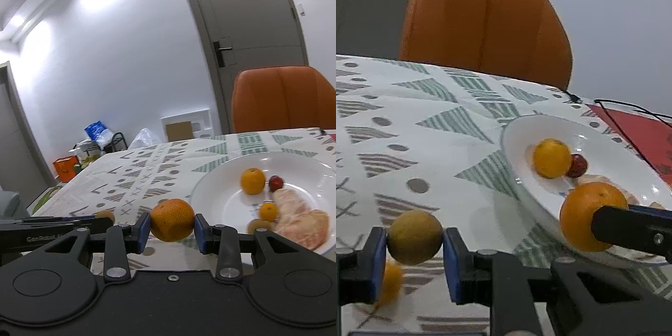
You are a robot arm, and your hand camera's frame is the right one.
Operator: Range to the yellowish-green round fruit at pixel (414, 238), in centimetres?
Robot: It's about 14.4 centimetres away.
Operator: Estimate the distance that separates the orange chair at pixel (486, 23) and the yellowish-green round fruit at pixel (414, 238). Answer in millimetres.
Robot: I get 743 millimetres.
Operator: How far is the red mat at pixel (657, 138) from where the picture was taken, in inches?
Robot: I'd say 25.8 inches.
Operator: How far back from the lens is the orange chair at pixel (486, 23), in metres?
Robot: The orange chair at pixel (486, 23) sits about 0.790 metres away.
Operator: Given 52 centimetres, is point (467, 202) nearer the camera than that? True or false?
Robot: true
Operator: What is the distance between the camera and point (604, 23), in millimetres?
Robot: 1147 millimetres.
